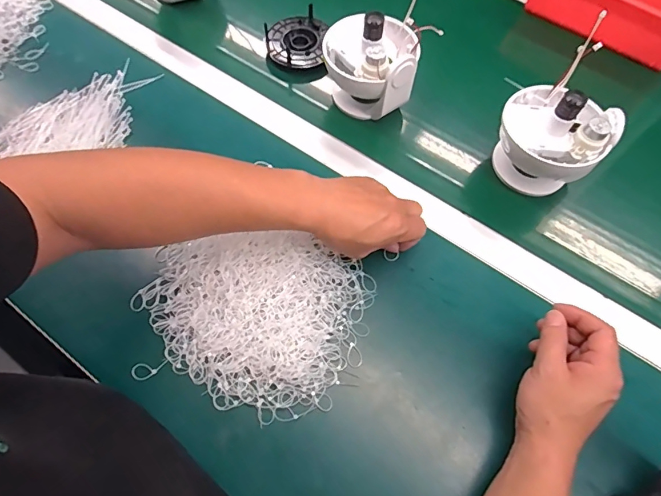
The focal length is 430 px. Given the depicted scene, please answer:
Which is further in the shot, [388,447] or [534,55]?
[534,55]

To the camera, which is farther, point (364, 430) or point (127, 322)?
point (127, 322)

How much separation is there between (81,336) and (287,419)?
243mm

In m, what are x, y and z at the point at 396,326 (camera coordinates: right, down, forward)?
(0.069, 0.082, 0.447)

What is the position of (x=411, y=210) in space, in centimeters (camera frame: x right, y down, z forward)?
(8.3, -3.9, 44.3)

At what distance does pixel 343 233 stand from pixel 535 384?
0.212 m

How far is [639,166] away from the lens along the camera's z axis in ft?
3.128

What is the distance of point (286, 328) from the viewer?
1.377 feet

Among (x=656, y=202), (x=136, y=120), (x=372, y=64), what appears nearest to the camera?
(x=372, y=64)

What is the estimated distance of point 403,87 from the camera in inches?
20.50

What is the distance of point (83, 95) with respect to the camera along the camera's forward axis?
1.847ft

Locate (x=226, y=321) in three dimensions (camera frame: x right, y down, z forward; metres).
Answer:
(-0.103, 0.073, 0.420)

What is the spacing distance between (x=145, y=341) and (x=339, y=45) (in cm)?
41.9

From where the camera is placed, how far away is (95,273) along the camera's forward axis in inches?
18.13

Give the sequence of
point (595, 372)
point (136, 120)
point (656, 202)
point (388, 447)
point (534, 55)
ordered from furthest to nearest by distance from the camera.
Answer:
point (656, 202)
point (534, 55)
point (136, 120)
point (388, 447)
point (595, 372)

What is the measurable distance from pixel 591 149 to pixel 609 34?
260mm

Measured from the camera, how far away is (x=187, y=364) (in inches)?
16.66

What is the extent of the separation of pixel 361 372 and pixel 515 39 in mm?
628

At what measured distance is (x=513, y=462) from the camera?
13.93 inches

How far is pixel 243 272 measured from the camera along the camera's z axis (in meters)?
0.433

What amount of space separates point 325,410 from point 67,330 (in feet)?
0.946

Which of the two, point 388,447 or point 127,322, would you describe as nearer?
point 388,447

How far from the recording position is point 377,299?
18.08 inches
